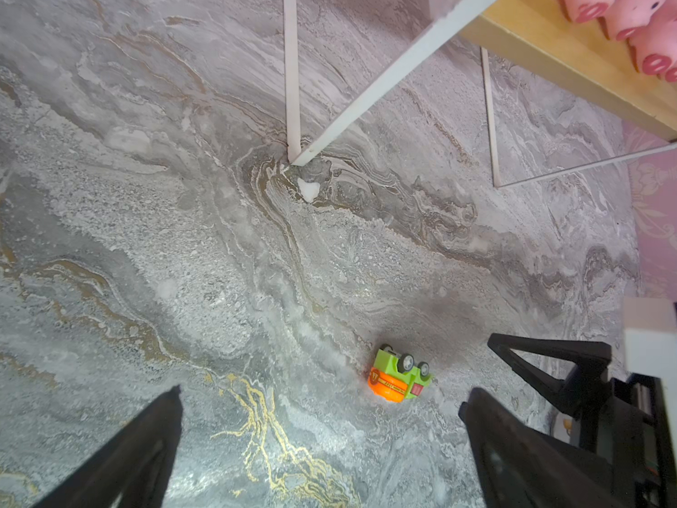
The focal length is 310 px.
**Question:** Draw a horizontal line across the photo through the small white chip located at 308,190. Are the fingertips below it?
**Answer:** Yes.

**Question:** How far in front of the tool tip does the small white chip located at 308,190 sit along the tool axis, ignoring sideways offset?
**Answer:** Looks like 182 millimeters.

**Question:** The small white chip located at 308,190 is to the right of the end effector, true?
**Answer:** No

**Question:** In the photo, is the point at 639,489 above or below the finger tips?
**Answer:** In the photo, the point at 639,489 is below the finger tips.

